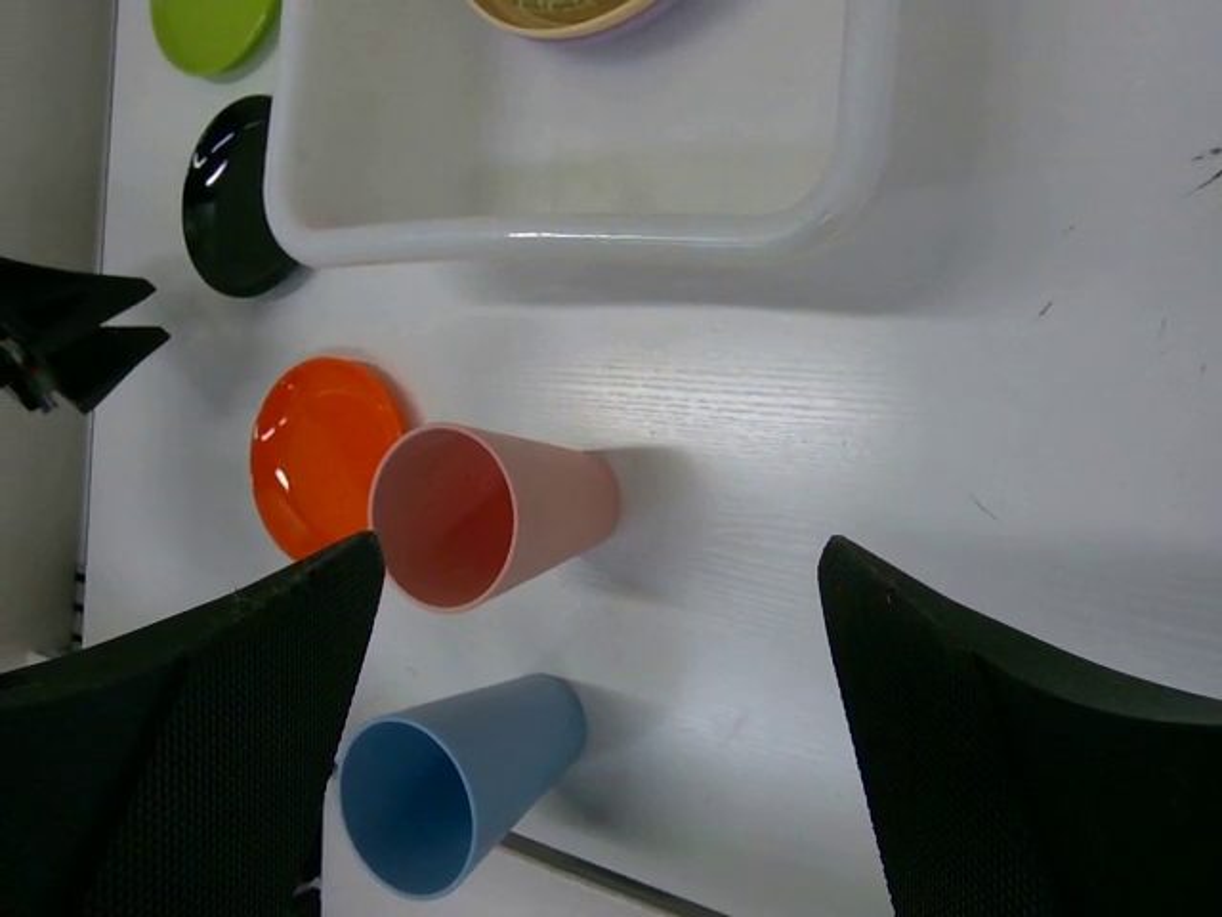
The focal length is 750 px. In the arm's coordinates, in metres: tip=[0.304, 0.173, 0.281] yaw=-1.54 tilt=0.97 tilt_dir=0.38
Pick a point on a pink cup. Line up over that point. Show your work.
Pink cup: pixel (478, 511)
Where the gripper would land: (853, 500)
Error right in the image ≈ -0.191 m
Error up in the image ≈ -0.007 m
Image right, in the arm's axes = (cos(yaw), sin(yaw)) = (cos(-1.54), sin(-1.54)) = (0.031, -1.000)
Image up, in the arm's axes = (-sin(yaw), cos(yaw)) = (1.000, 0.031)
Move = error right × image right + error up × image up = -0.191 × (0.031, -1.000) + (-0.007) × (1.000, 0.031) = (-0.013, 0.191) m
Target = tip + move = (0.304, 0.173) + (-0.013, 0.191) = (0.291, 0.364) m
Distance to move = √((-0.013)² + 0.191²) = 0.191 m
Lined up before moving (within 0.02 m)? 0.191 ≥ 0.02, so no
